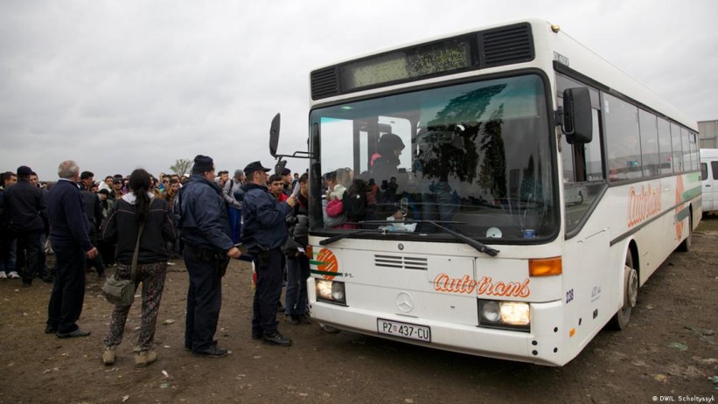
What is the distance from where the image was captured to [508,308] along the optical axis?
4008mm

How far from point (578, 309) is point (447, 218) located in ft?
4.49

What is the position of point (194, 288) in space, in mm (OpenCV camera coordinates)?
(-1785, 935, 5391)

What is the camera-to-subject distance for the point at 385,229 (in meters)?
4.63

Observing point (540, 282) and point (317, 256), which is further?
point (317, 256)

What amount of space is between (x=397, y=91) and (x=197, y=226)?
7.98 feet

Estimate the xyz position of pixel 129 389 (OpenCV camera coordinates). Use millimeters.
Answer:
(-2079, 1702, 4504)

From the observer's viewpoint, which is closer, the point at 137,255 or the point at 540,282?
the point at 540,282

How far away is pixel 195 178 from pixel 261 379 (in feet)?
7.11

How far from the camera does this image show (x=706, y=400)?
412cm

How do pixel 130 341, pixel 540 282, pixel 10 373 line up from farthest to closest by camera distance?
1. pixel 130 341
2. pixel 10 373
3. pixel 540 282

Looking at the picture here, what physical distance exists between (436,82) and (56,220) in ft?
15.0

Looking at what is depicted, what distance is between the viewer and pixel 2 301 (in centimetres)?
781

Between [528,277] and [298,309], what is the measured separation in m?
3.68

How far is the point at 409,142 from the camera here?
4633mm

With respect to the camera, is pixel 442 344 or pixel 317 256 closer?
pixel 442 344

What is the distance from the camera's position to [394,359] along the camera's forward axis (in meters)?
5.23

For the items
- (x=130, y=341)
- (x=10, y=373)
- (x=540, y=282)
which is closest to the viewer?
(x=540, y=282)

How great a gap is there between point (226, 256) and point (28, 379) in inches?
84.0

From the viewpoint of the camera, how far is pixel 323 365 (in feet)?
16.8

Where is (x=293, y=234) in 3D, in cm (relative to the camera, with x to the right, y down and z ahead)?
(-75, 37, 566)

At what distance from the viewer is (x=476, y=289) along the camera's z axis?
4.12 meters

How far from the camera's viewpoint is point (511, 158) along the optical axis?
13.3ft
